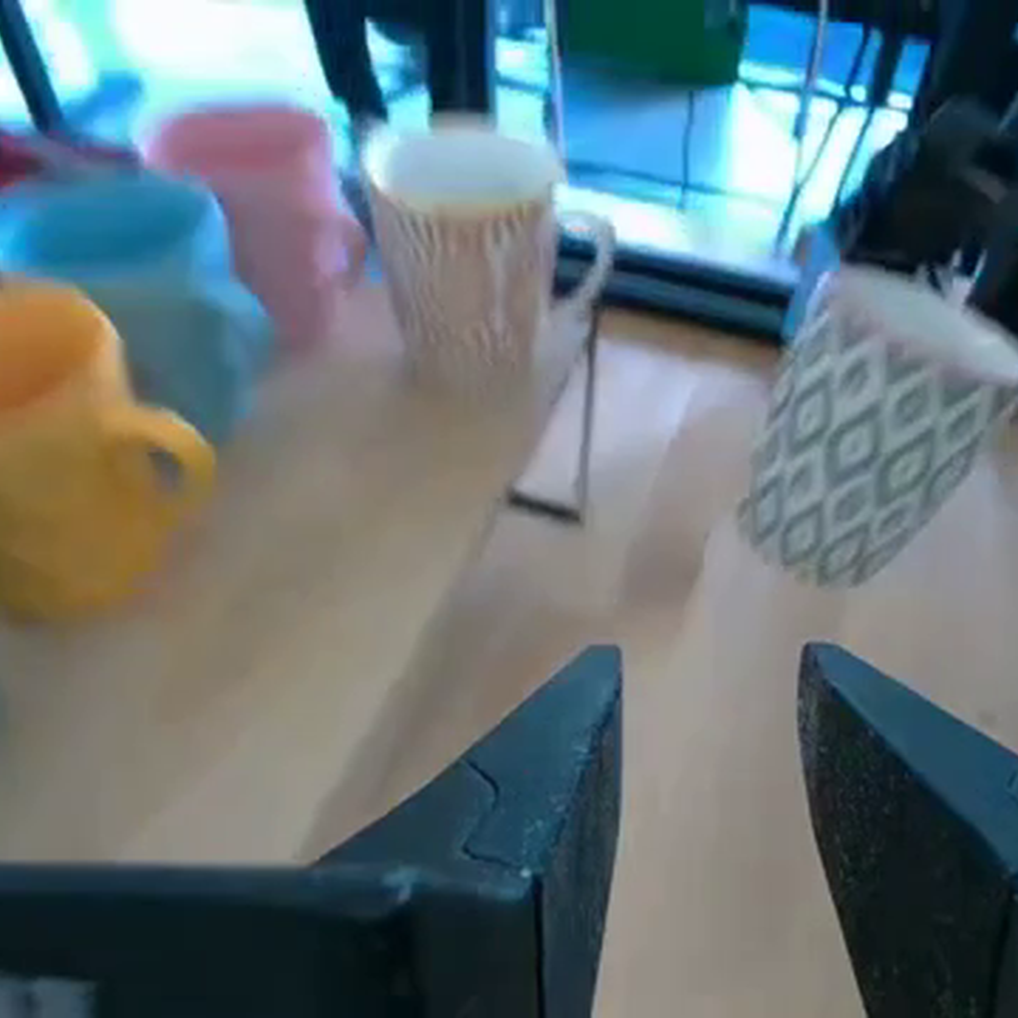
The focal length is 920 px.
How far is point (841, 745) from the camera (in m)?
0.088
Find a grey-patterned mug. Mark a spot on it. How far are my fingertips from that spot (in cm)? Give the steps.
Where the fingertips would meet: pixel (706, 678), depth ~ 11.0 cm
Grey-patterned mug: pixel (465, 182), depth ~ 39.8 cm
Forward = object depth - fingertip depth = 39.8 - 11.0 = 28.8 cm
Right of the fingertips ~ -7.8 cm
Down from the fingertips ~ -16.6 cm
Total distance = sqrt(forward**2 + right**2 + down**2) = sqrt(28.8**2 + (-7.8)**2 + (-16.6)**2) = 34.1 cm
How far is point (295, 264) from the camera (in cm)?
43.9
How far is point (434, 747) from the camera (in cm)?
48.8
